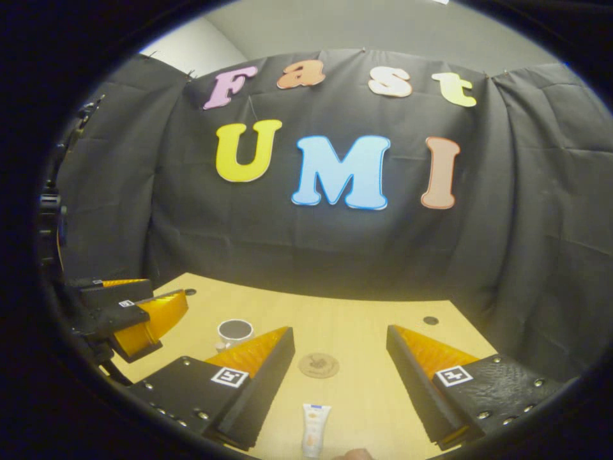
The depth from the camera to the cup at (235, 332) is 356 mm.
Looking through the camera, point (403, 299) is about 687 mm away.
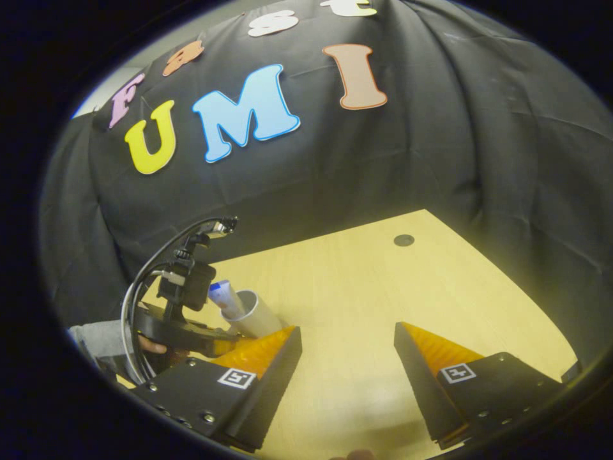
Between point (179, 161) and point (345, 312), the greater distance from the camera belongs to point (179, 161).
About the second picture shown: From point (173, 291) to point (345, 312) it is 275 mm.
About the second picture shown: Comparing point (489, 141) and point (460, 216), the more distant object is point (460, 216).
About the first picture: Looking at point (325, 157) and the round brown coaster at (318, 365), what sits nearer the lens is the round brown coaster at (318, 365).
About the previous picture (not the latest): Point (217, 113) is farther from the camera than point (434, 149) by 199 mm.
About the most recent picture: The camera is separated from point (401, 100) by 447 mm.
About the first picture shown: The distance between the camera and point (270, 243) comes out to 799 mm.
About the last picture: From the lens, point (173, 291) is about 215 mm away.
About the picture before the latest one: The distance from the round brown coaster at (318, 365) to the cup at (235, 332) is 187 mm.
